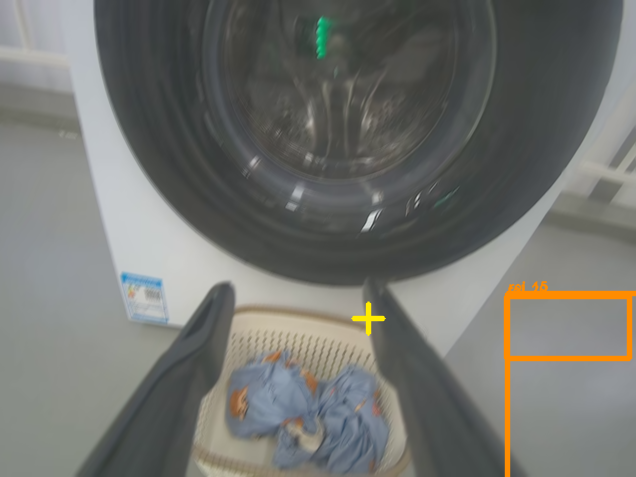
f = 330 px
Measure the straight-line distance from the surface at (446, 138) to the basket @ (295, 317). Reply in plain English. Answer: In the real scene, the surface at (446, 138) and the basket @ (295, 317) are separated by 0.329 metres, point to point.
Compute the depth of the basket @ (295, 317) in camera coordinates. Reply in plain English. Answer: The scene depth at the basket @ (295, 317) is 0.513 metres.
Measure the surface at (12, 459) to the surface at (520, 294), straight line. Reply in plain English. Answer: A straight line from the surface at (12, 459) to the surface at (520, 294) would be 1.043 metres long.
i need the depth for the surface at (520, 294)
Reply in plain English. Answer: The scene depth at the surface at (520, 294) is 0.871 metres.
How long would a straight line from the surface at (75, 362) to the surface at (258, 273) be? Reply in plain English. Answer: The 3D distance between the surface at (75, 362) and the surface at (258, 273) comes to 0.329 metres.
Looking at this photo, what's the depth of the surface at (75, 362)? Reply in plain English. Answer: The surface at (75, 362) lies at roughly 0.503 metres from the camera.
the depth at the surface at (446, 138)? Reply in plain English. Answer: The camera's distance to the surface at (446, 138) comes out to 0.382 metres.
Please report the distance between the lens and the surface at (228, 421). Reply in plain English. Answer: Seen from the camera, the surface at (228, 421) lies at a depth of 0.458 metres.
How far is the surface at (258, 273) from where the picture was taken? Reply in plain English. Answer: From the lens, the surface at (258, 273) is about 0.490 metres away.
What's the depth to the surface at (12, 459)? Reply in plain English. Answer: The surface at (12, 459) has a depth from the camera of 0.388 metres.
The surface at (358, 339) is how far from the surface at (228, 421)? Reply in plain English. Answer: The surface at (228, 421) and the surface at (358, 339) sit about 0.221 metres from each other.
